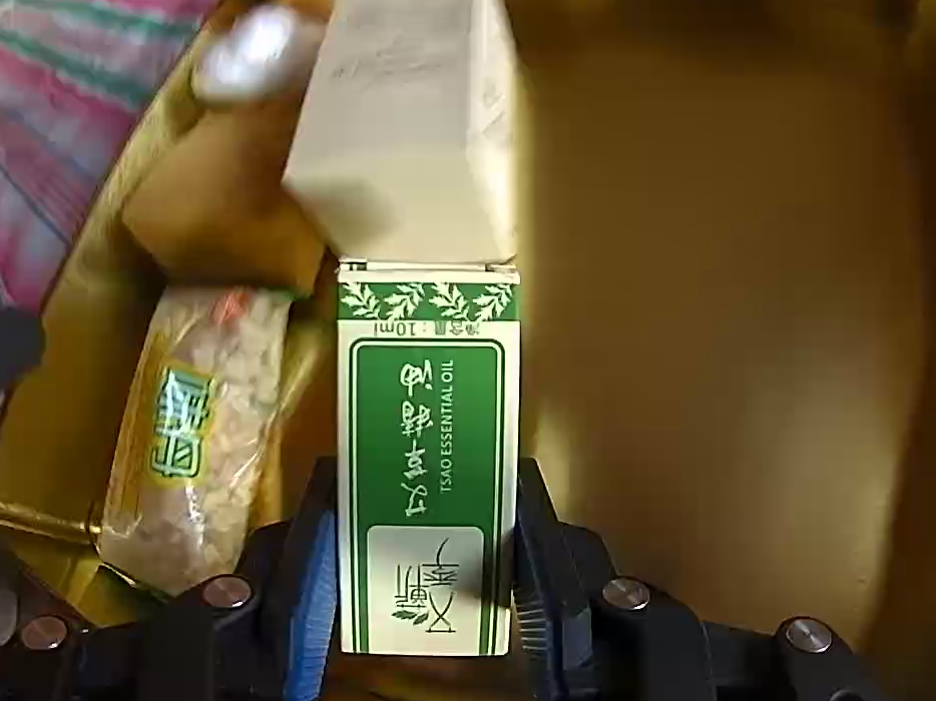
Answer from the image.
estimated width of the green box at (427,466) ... 3.0 cm.
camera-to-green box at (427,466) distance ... 10.1 cm.
